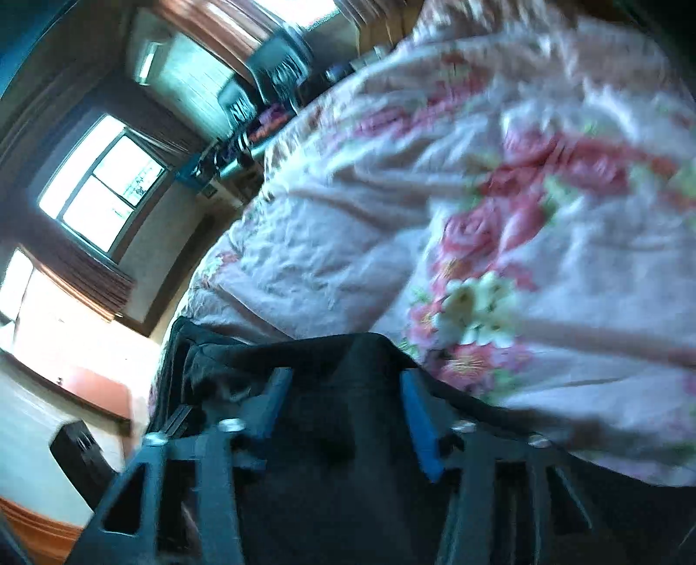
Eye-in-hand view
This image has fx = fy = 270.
As far as I can tell, the spot at pixel (363, 376) is 5.4in from the camera.
Of the spot at pixel (507, 138) and the spot at pixel (130, 322), the one in front from the camera's view is the spot at pixel (507, 138).
Depth-wise, of the spot at pixel (248, 437) and the spot at pixel (212, 134), the nearer is the spot at pixel (248, 437).
The z-distance from the camera to the spot at pixel (446, 295) is 6.9in.
